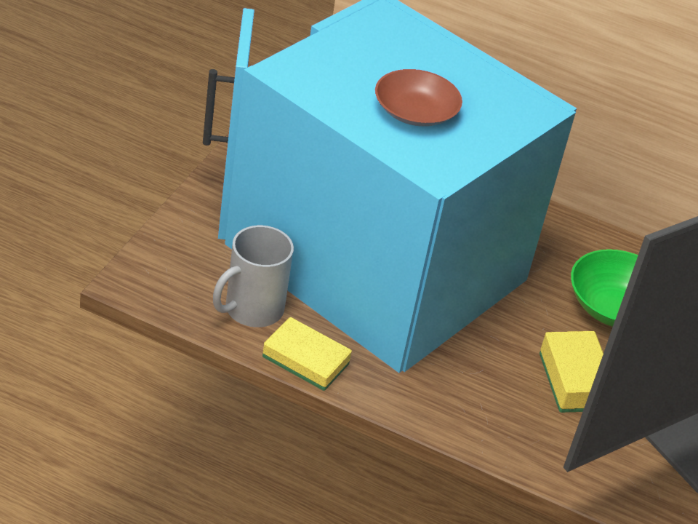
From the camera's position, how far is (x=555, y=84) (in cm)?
243.8

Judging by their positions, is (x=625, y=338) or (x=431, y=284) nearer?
(x=625, y=338)

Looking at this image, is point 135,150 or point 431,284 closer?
point 431,284

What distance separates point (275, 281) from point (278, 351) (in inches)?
3.47

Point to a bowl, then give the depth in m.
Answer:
(418, 97), 1.894 m

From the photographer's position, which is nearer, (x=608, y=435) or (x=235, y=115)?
(x=608, y=435)

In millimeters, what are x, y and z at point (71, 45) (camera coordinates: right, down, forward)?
(-611, -476, 3419)

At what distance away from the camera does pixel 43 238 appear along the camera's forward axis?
2.955 meters

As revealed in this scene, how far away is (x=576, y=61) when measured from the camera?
239.7 cm

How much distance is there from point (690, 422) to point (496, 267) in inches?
12.27

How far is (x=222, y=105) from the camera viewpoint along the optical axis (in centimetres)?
333.5

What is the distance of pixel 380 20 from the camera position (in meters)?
2.014

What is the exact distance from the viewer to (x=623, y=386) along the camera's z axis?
170.6cm

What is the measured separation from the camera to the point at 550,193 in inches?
79.08

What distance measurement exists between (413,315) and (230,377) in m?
0.927

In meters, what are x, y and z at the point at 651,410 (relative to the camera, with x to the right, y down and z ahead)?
(0.348, 0.171, 1.788)

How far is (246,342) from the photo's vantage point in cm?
195.8

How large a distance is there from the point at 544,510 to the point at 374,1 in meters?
0.696
